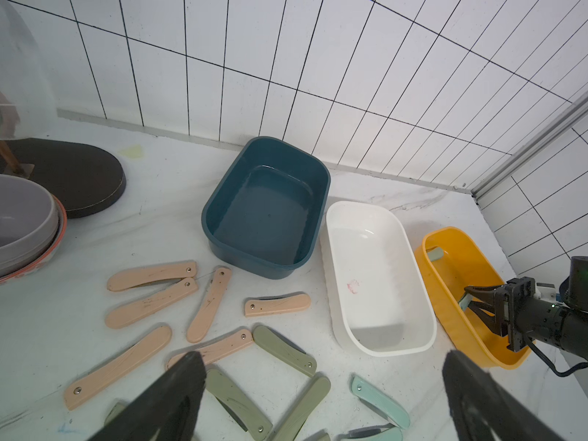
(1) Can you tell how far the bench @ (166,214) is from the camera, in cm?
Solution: 40.1 centimeters
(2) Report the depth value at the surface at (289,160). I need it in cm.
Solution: 49.1 centimeters
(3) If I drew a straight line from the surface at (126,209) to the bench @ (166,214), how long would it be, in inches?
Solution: 2.0 inches
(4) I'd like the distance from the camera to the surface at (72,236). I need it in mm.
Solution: 349 millimeters
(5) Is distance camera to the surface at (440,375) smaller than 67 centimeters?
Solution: Yep
